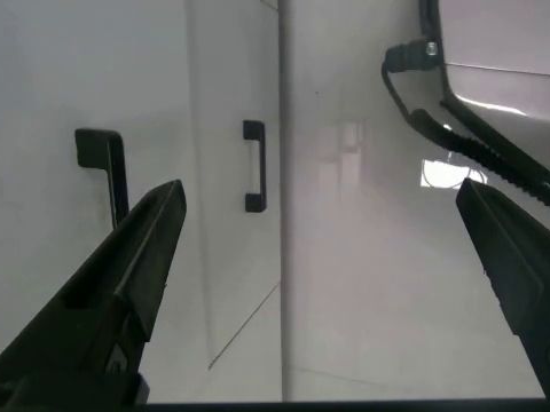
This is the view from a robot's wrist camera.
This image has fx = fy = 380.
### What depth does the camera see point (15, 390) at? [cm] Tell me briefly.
The distance between the lens and point (15, 390) is 6.3 centimetres.

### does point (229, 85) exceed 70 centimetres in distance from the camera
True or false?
False

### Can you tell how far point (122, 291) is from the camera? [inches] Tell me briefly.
The camera sees point (122, 291) at a depth of 3.3 inches.

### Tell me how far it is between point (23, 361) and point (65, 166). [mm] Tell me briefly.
The actual distance between point (23, 361) and point (65, 166) is close to 181 millimetres.

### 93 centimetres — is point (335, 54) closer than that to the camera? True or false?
True

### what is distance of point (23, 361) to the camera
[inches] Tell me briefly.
The z-distance from the camera to point (23, 361) is 2.7 inches.

